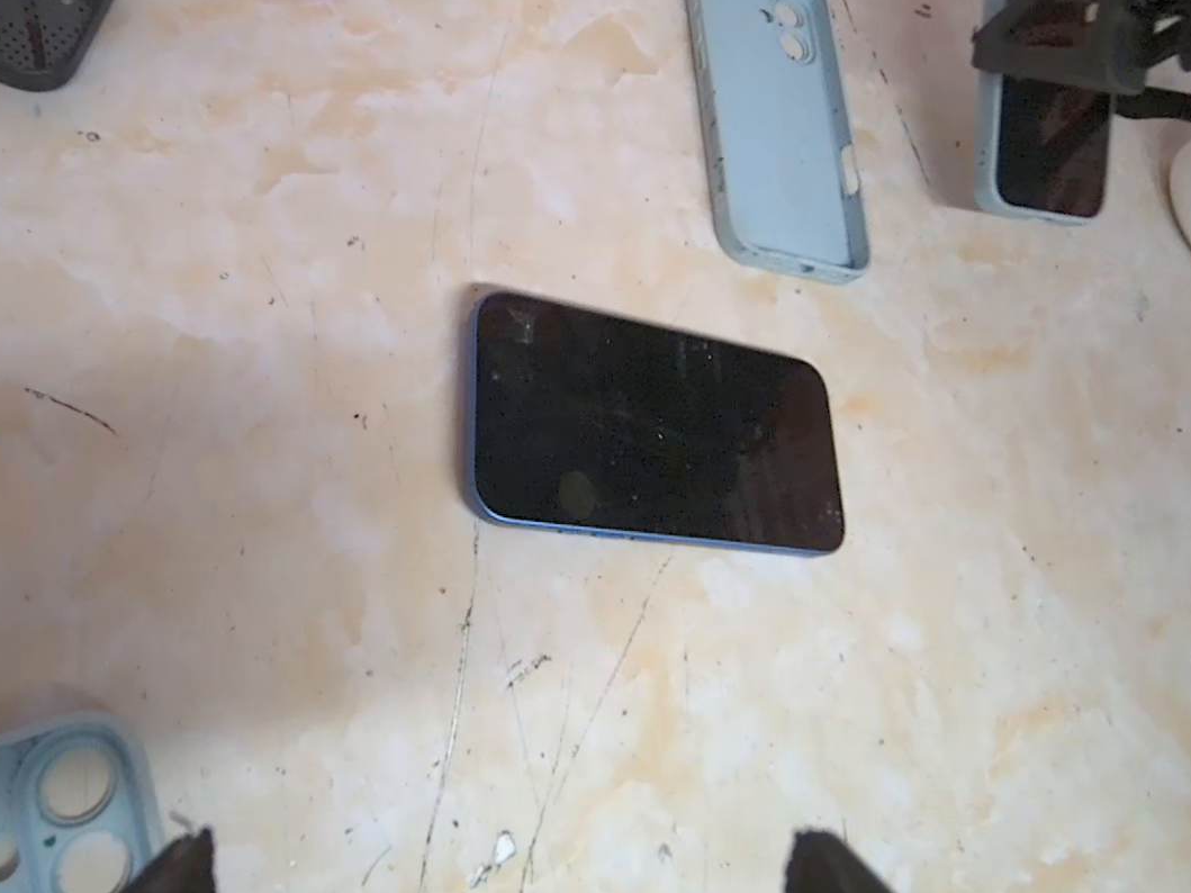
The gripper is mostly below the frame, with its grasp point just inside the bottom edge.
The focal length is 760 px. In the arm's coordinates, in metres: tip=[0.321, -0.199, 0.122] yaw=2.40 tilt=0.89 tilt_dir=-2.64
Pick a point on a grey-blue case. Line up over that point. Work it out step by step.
Grey-blue case: pixel (784, 180)
Spot straight below the gripper: (330, 823)
Gap right in the picture ≈ 0.173 m
Gap up in the picture ≈ 0.228 m
Picture right, in the arm's axes = (cos(yaw), sin(yaw)) = (cos(2.40), sin(2.40)) = (-0.737, 0.675)
Picture up, in the arm's axes = (-sin(yaw), cos(yaw)) = (-0.675, -0.737)
Move = gap right × picture right + gap up × picture up = 0.173 × (-0.737, 0.675) + 0.228 × (-0.675, -0.737) = (-0.281, -0.051) m
Target = tip + move = (0.321, -0.199) + (-0.281, -0.051) = (0.040, -0.250) m
Distance to move = √((-0.281)² + (-0.051)²) = 0.286 m
Lined up to begin with (within 0.02 m)? 0.286 ≥ 0.02, so no
